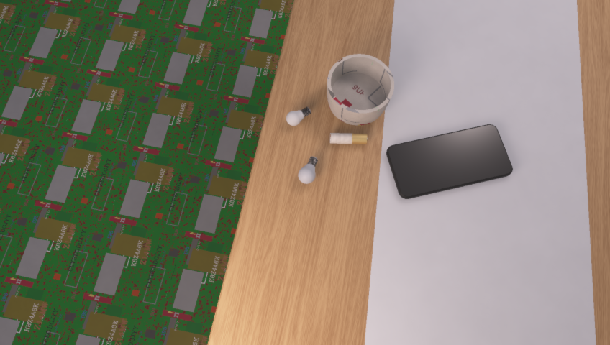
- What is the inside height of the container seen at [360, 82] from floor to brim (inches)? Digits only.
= 1.5
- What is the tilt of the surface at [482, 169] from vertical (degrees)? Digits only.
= 90
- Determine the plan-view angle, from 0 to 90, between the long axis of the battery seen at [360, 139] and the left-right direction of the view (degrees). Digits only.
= 1
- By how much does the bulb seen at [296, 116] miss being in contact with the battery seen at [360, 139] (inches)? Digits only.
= 1.5
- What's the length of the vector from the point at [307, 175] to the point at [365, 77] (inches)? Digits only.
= 6.9
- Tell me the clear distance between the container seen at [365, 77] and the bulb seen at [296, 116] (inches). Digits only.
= 1.1
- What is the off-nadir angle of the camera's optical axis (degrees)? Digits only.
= 20
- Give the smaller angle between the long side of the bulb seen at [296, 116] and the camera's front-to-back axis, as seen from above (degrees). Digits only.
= 55
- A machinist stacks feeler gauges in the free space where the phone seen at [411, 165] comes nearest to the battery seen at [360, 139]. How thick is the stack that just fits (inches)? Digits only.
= 1.1
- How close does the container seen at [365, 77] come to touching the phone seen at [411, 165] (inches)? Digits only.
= 1.7
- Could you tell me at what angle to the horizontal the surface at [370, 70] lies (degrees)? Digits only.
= 85
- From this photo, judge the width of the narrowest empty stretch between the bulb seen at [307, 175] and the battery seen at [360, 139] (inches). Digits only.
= 1.2
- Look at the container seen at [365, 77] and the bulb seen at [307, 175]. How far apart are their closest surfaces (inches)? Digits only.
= 2.7
